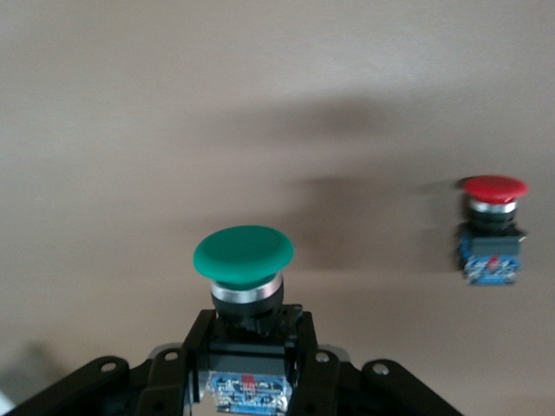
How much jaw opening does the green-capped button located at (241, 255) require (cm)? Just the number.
3.8

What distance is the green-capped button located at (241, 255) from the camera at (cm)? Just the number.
12.7

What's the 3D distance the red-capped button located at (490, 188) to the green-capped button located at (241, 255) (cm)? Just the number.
19.6

